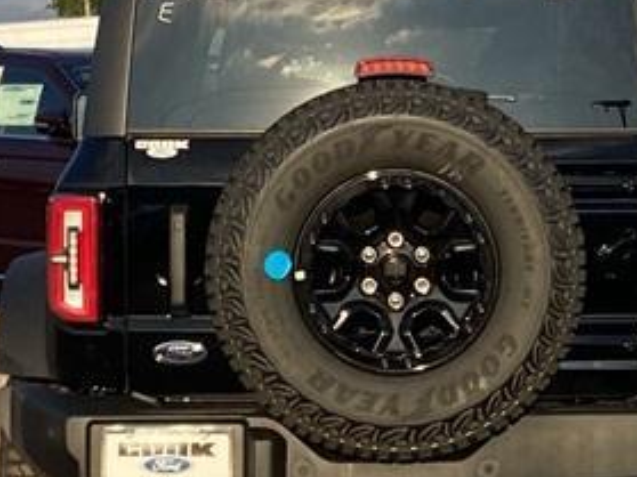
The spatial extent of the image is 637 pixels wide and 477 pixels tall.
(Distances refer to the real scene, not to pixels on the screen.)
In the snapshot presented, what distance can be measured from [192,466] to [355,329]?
20.8 inches

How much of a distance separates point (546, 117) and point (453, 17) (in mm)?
381

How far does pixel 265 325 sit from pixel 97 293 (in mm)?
594

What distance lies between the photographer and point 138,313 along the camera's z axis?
4328 mm

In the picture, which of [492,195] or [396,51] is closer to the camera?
[492,195]

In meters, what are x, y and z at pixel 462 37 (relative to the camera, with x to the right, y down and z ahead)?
(0.38, -0.54, 4.66)

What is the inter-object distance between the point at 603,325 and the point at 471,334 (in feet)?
1.62

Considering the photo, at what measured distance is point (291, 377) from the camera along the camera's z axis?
3939 mm

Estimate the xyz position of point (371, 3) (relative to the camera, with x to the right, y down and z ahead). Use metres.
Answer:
(0.14, -0.63, 4.68)

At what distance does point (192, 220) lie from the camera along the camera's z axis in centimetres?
431

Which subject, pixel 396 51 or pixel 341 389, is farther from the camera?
pixel 396 51

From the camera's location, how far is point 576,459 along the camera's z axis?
412 centimetres

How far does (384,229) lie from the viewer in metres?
4.00

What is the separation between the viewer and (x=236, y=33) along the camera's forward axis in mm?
4670

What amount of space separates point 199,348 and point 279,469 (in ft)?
1.22

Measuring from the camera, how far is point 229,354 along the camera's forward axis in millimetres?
4016

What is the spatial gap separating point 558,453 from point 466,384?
14.0 inches

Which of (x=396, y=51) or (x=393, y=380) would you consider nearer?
(x=393, y=380)

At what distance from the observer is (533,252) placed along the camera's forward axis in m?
3.92

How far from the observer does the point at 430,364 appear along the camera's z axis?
13.0 feet

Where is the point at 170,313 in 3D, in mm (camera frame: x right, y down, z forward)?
(-362, 184, 4312)
